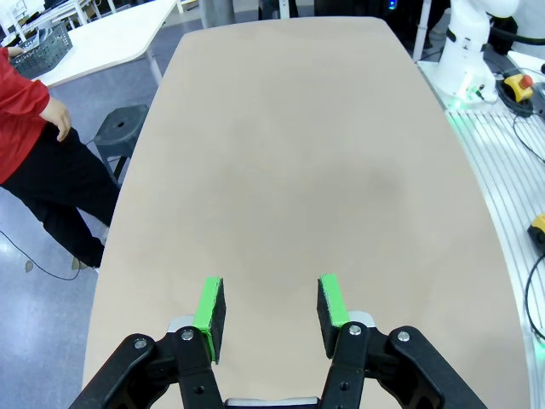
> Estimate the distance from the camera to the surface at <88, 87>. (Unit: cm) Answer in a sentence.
From where the picture was taken, the surface at <88, 87> is about 243 centimetres away.
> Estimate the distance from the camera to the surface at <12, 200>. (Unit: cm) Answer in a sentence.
From where the picture was taken, the surface at <12, 200> is about 177 centimetres away.
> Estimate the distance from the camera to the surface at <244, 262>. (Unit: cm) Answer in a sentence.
From where the picture was taken, the surface at <244, 262> is about 40 centimetres away.
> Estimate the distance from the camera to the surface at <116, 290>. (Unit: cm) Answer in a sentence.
From where the picture was taken, the surface at <116, 290> is about 39 centimetres away.
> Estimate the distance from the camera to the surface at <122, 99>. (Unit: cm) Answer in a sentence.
From where the picture was taken, the surface at <122, 99> is about 221 centimetres away.
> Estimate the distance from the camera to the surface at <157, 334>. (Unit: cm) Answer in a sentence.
From where the picture was taken, the surface at <157, 334> is about 35 centimetres away.
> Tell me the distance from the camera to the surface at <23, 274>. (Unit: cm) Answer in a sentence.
Along the camera's viewing axis, the surface at <23, 274> is 143 centimetres out.
